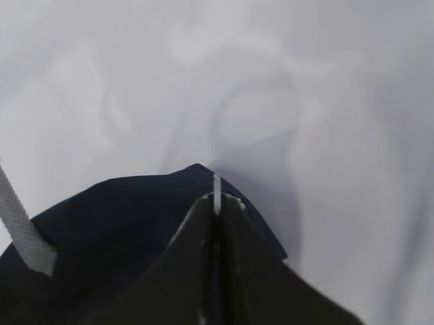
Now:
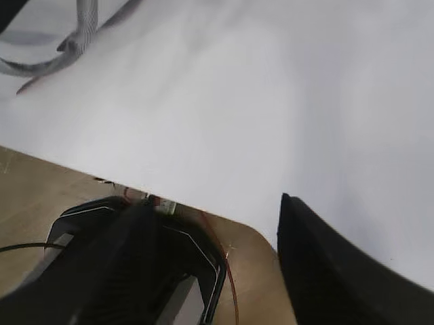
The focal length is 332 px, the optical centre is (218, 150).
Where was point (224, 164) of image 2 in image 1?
out of view
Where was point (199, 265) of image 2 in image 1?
out of view
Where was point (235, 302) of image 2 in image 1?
out of view
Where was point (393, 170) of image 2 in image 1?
out of view
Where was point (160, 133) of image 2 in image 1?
out of view
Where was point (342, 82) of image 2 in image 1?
out of view
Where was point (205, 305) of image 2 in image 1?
out of view
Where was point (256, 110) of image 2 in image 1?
out of view
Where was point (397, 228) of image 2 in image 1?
out of view
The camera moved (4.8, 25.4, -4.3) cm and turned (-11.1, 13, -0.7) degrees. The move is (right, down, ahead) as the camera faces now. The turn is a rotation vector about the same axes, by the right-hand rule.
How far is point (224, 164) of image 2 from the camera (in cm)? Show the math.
Match in image 1: out of view, so can't triangulate
Depth by eye ≈ 38.0 cm
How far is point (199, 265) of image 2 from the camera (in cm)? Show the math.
Match in image 1: out of view, so can't triangulate
Depth by eye ≈ 100.7 cm
